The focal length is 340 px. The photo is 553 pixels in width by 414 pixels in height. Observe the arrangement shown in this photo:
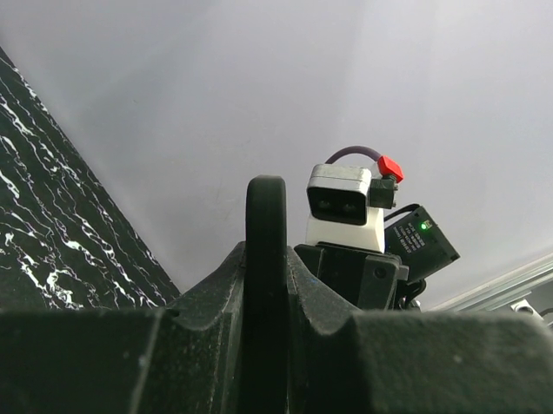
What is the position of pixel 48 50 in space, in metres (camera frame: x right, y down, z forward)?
(-0.452, -0.310, 0.660)

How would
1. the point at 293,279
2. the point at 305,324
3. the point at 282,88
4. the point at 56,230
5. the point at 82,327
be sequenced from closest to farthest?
the point at 82,327
the point at 305,324
the point at 293,279
the point at 56,230
the point at 282,88

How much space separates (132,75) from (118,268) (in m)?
0.374

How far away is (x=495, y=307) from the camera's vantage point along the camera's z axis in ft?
2.490

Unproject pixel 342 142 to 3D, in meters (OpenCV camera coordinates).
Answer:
(0.128, -0.125, 0.669)

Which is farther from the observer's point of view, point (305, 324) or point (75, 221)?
point (75, 221)

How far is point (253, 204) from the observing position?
0.109m

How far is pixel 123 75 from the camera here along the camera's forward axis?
26.14 inches

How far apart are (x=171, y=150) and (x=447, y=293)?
0.693 m

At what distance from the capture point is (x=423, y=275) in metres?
0.298

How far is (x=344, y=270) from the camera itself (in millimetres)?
242

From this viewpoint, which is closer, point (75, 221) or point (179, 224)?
point (75, 221)

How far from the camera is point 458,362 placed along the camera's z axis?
32mm

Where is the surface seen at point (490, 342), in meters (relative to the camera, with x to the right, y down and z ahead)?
(0.021, 0.013, 0.033)

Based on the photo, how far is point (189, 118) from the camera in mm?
674

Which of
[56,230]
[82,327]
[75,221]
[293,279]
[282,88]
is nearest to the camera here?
[82,327]

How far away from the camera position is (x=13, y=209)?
470 mm

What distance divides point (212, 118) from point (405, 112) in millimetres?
370

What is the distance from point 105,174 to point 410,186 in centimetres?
63.3

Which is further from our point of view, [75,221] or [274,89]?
[274,89]

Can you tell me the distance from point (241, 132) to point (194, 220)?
217mm

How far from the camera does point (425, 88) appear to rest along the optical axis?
2.065 ft

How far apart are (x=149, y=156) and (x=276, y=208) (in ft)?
2.152
